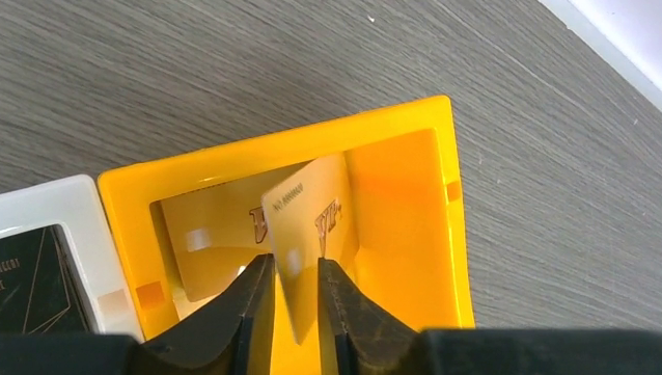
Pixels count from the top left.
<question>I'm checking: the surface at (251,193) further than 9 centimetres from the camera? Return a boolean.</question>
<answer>True</answer>
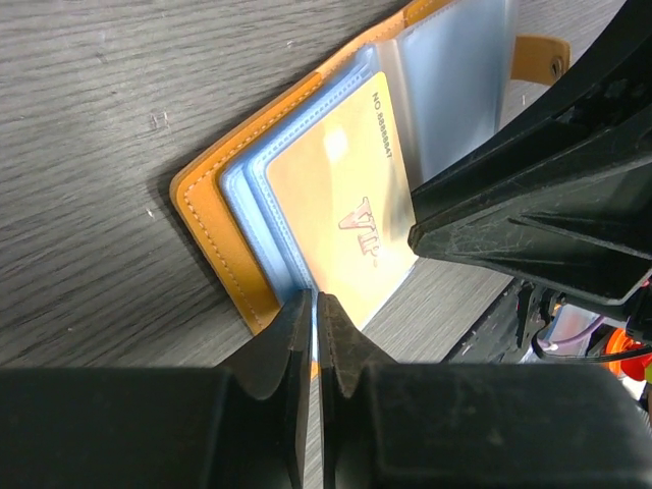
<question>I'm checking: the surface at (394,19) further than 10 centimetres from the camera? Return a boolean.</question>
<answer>True</answer>
